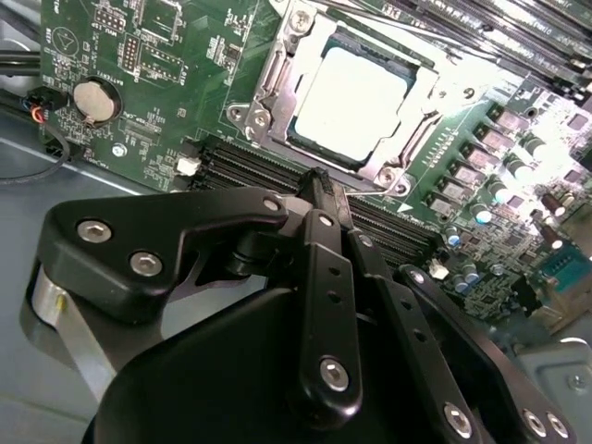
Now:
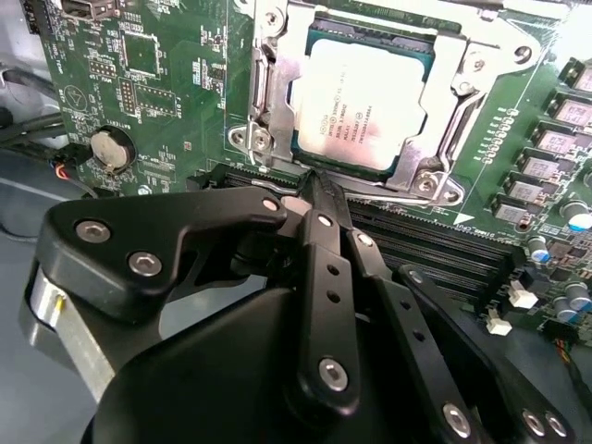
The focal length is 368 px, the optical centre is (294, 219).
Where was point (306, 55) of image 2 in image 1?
[321, 57]
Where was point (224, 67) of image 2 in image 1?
[240, 49]
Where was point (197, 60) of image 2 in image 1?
[216, 37]
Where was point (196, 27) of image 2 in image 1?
[224, 8]
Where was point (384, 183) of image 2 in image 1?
[356, 172]
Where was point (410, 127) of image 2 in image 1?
[386, 130]
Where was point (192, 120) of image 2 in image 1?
[194, 89]
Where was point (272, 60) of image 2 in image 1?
[290, 54]
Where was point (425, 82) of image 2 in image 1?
[404, 98]
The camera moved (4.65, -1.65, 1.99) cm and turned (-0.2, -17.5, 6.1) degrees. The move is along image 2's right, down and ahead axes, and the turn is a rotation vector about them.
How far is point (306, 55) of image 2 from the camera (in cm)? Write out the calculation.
Same point in image 1: (321, 57)
Lens distortion: small
Corrected for the turn = (321, 57) rotated by (0.2, 17.5, -6.1) degrees = (421, 36)
Parallax in x = 421 - 306 = 115 px
Pixels from centre = 421 - 294 = 127 px
Depth = (focal length * move right - pixels from centre * move ahead) / parallax = (368 * 4.65 - 127 * 1.99) / 115 = (1711.2 - 252.73) / 115 = 1458.47 / 115 = 12.7 cm
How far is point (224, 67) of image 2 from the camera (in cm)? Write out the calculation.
Same point in image 1: (240, 49)
Lens distortion: small
Corrected for the turn = (240, 49) rotated by (0.2, 17.5, -6.1) degrees = (335, 49)
Parallax in x = 335 - 224 = 111 px
Pixels from centre = 335 - 294 = 41 px
Depth = (focal length * move right - pixels from centre * move ahead) / parallax = (368 * 4.65 - 41 * 1.99) / 111 = (1711.2 - 81.59) / 111 = 1629.61 / 111 = 14.7 cm
